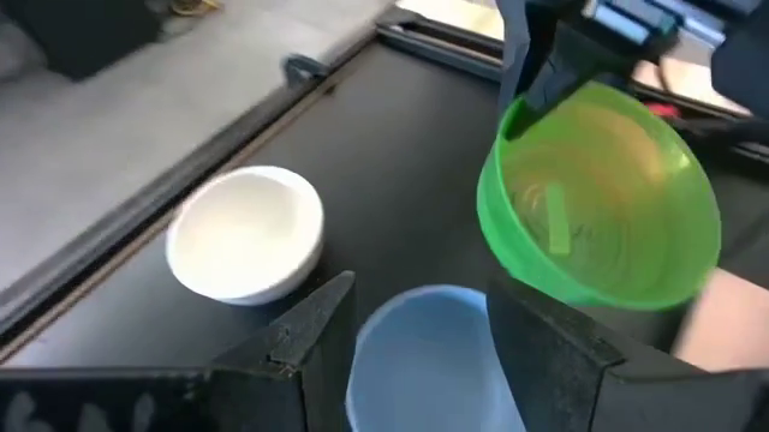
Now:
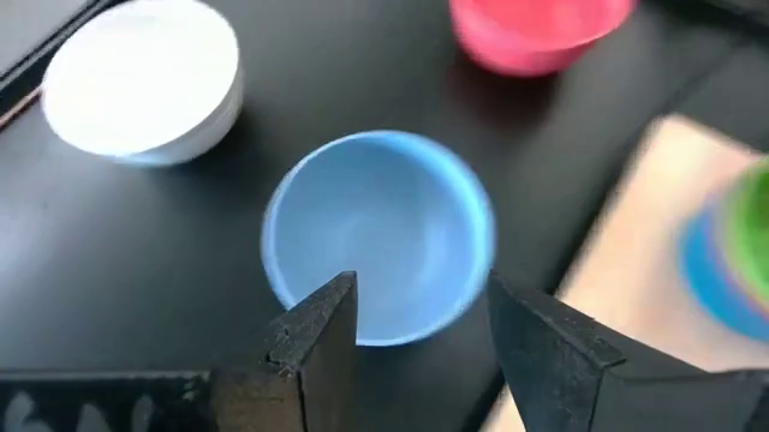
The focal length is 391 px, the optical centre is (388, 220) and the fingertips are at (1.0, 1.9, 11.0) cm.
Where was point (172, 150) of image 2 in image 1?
[265, 295]
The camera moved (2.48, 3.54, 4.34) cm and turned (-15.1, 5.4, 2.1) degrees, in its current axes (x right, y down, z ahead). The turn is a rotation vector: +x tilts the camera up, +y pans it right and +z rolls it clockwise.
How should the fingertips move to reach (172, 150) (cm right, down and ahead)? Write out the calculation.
Same point in image 1: (265, 295)
Lens distortion: small
Corrected for the turn = (265, 295) rotated by (15.1, -5.4, -2.1) degrees = (227, 197)
Disparity in x = 227 - 172 = 55 px
Pixels from centre = 227 - 388 = -161 px
Depth = (focal length * move right - pixels from centre * move ahead) / disparity = (391 * 2.48 - (-161) * 4.34) / 55 = (969.68 - (-698.74)) / 55 = 1668.42 / 55 = 30.3 cm
Right of the camera ≈ -16.9 cm
Down from the camera ≈ -5.5 cm
Offset = (right, down, depth) - fingertips = (-16.9, -5.5, 30.3) - (1.0, 1.9, 11.0) = (-17.9, -7.4, 19.3) cm
If I closed now, would that point be between the fingertips? no
